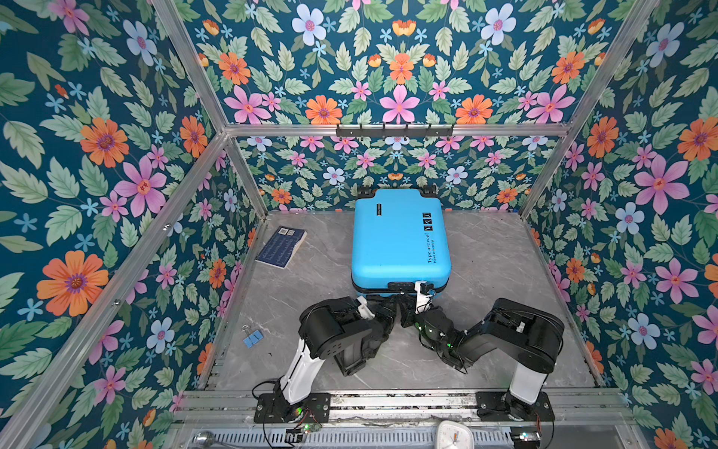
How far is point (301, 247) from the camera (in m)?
1.105
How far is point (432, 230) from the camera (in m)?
0.876
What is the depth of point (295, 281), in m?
1.008
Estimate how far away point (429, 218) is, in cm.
90.5
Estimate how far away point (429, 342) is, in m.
0.741
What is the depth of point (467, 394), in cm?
78.3
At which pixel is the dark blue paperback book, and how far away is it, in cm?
(277, 252), 107.5 cm
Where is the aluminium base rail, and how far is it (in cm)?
(370, 408), 76.2 cm
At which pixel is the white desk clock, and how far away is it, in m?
(451, 434), 0.686 m
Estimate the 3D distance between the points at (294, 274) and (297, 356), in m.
0.483
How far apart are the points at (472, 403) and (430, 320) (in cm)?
29.2
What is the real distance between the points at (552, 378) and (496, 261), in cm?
41.9
